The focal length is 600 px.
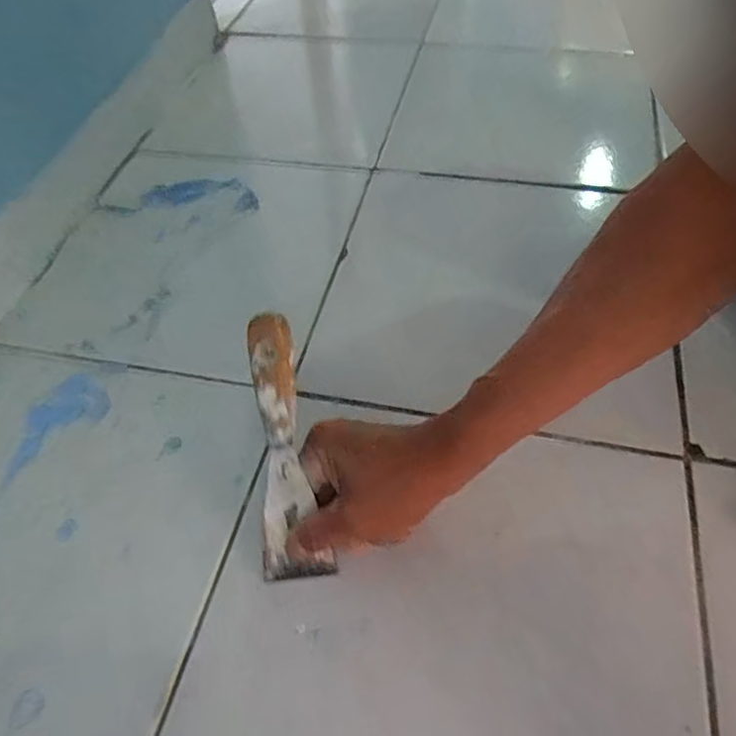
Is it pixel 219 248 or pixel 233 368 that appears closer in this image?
pixel 233 368

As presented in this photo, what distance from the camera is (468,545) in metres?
0.41

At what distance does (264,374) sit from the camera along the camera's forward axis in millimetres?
360

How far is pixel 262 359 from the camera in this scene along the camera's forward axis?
0.36 m

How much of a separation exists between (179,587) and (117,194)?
0.45 m

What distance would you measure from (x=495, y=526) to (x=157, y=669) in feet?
0.75

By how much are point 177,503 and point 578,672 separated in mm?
284

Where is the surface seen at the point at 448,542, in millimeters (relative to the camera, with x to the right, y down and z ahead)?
(54, 117, 410)

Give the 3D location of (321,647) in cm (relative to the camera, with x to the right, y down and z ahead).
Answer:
(-2.8, 16.9, 37.3)

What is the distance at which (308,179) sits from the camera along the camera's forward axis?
2.151ft

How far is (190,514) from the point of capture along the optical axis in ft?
1.41

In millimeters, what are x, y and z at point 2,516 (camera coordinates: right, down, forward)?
(-264, 106, 441)

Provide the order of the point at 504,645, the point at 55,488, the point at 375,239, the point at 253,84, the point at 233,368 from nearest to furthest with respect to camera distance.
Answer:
the point at 504,645 → the point at 55,488 → the point at 233,368 → the point at 375,239 → the point at 253,84

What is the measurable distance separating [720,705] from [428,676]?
0.534ft

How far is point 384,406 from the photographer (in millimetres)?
473

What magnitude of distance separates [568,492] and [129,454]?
32.7 cm

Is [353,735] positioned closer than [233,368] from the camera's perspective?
Yes

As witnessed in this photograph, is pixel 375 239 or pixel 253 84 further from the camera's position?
pixel 253 84

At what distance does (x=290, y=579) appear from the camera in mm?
396

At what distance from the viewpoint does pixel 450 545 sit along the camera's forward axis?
408 mm

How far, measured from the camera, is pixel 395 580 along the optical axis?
15.64 inches

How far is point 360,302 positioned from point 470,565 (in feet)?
0.78

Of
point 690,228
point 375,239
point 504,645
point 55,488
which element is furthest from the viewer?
point 375,239
